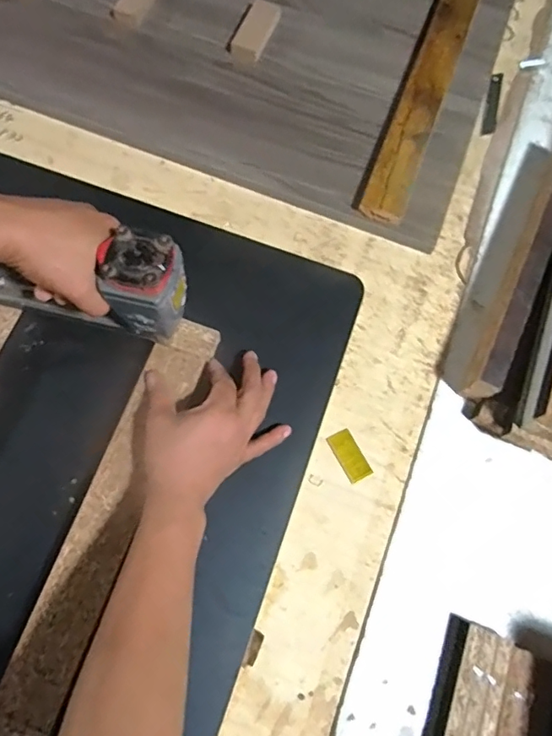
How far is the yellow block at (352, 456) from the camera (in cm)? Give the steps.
Endpoints: (336, 432), (363, 479)
Real size ≈ 5.2 cm
Size in the image = sqrt((363 - 336)^2 + (479 - 432)^2) = 54 px
Focal length ≈ 520 px
Depth = focal length * real size / size in the image = 520 * 5.2 / 54 = 50.1 cm
